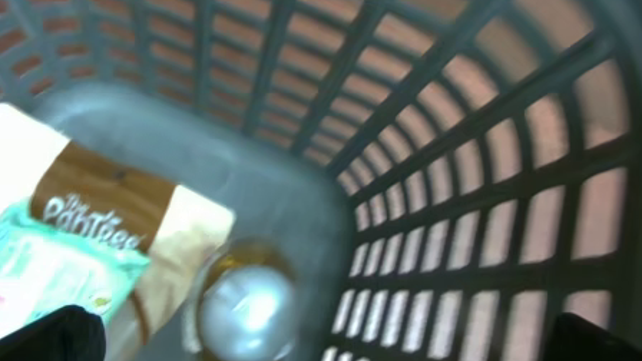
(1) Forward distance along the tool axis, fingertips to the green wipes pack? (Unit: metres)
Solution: 0.115 m
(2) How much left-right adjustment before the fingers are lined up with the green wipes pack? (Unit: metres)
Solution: 0.138 m to the left
